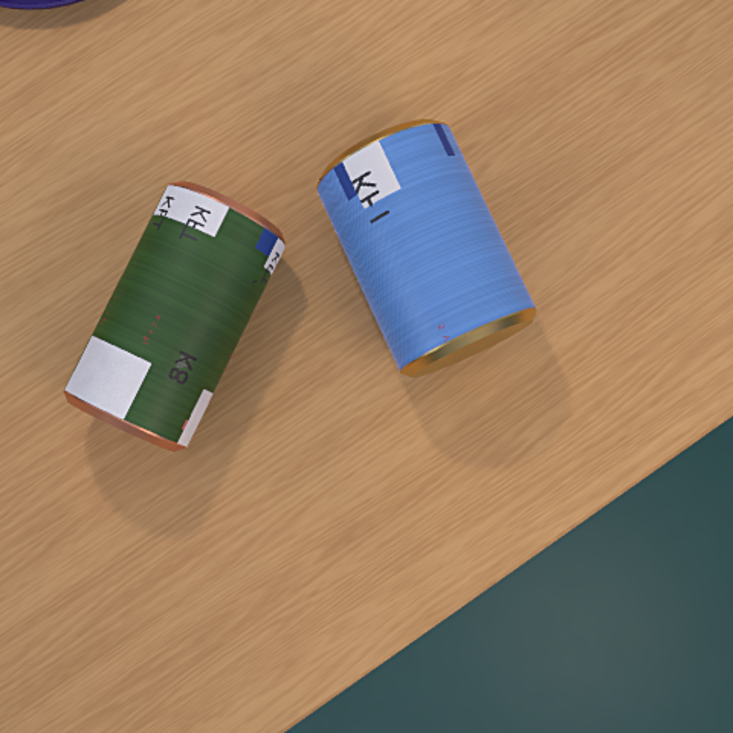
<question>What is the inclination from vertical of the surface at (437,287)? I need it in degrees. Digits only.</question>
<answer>79</answer>
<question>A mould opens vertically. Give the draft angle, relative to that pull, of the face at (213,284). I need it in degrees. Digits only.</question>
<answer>61</answer>
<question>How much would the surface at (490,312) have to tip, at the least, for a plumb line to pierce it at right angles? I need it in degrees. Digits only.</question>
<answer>18</answer>
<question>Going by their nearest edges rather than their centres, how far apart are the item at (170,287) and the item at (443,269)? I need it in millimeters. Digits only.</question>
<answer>25</answer>
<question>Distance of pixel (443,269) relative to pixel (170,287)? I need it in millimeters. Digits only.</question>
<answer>129</answer>
